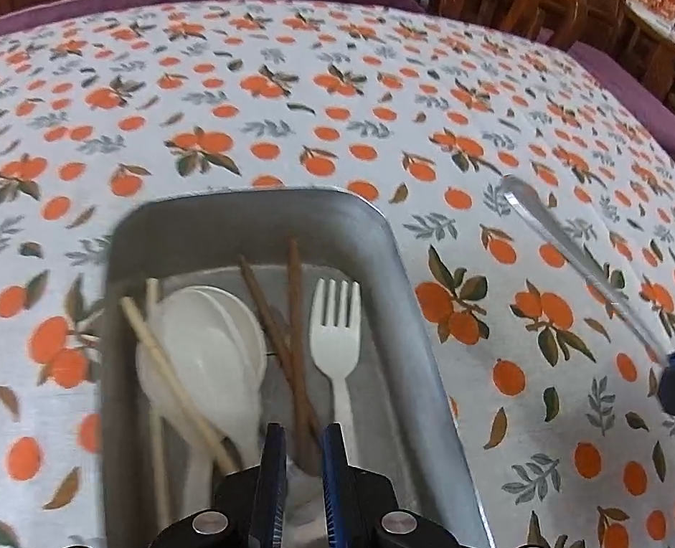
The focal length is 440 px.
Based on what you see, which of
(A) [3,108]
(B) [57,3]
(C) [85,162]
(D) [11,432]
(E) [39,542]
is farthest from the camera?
(B) [57,3]

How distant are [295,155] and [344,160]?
1.39 inches

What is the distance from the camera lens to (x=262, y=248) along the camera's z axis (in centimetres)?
22.7

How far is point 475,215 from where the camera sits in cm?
30.0

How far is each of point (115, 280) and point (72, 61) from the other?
368mm

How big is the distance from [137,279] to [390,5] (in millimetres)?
1021

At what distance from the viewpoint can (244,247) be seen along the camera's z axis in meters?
0.223

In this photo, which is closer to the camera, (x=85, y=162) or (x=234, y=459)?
(x=234, y=459)

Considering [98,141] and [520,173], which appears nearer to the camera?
[98,141]

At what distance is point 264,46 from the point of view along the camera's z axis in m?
0.421

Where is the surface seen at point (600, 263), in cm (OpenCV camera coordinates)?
(20.5, -1.4, 30.1)

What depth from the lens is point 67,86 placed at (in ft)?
1.116

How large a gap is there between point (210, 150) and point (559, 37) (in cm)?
80.6

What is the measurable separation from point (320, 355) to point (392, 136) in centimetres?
20.8

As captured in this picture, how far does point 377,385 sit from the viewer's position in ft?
0.678

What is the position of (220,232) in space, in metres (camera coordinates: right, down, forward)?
(-0.057, -0.021, 0.211)

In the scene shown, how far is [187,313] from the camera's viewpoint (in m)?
0.179

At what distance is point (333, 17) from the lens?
0.512m

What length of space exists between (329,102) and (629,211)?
0.303 meters

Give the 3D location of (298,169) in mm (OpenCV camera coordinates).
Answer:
(-26, -72, 296)

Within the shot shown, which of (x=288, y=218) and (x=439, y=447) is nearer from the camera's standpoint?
(x=439, y=447)

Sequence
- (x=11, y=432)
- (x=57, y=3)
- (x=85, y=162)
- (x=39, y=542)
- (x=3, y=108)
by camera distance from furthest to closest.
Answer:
(x=57, y=3), (x=3, y=108), (x=85, y=162), (x=11, y=432), (x=39, y=542)

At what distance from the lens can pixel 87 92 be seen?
0.334m
